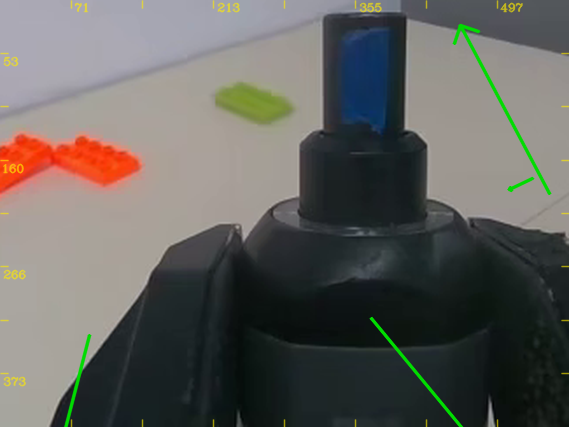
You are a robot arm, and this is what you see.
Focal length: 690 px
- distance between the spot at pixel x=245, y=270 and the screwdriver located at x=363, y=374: 1.9 cm
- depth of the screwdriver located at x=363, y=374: 8.0 cm
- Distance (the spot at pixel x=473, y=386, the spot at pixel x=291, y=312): 2.4 cm
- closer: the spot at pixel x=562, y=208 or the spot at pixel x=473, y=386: The spot at pixel x=473, y=386
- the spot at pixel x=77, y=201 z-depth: 43.6 cm
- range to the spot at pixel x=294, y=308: 8.2 cm
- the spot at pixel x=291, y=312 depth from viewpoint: 8.2 cm
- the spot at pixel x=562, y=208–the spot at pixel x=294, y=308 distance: 35.6 cm
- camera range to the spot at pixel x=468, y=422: 8.5 cm
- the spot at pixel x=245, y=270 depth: 8.7 cm
